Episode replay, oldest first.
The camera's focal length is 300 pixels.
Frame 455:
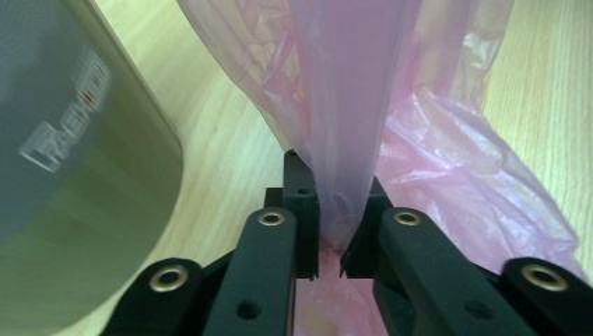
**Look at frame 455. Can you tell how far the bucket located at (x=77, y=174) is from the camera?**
109 millimetres

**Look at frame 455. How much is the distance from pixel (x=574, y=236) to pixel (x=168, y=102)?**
242 millimetres

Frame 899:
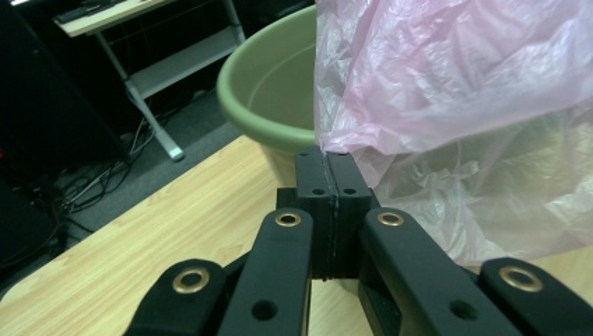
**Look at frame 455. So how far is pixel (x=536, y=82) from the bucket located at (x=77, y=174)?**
241 millimetres

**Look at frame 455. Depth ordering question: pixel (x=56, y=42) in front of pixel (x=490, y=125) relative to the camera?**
yes

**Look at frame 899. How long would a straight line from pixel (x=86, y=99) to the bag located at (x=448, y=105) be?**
1554 millimetres

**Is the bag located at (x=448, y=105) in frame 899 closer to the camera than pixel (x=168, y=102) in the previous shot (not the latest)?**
yes

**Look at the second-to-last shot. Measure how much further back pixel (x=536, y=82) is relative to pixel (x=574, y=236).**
59 millimetres

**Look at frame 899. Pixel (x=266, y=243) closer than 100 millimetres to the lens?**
yes

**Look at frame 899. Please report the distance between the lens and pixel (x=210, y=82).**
2169 millimetres

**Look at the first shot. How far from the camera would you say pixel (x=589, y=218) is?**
139 millimetres

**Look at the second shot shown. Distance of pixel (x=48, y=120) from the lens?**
1387 millimetres

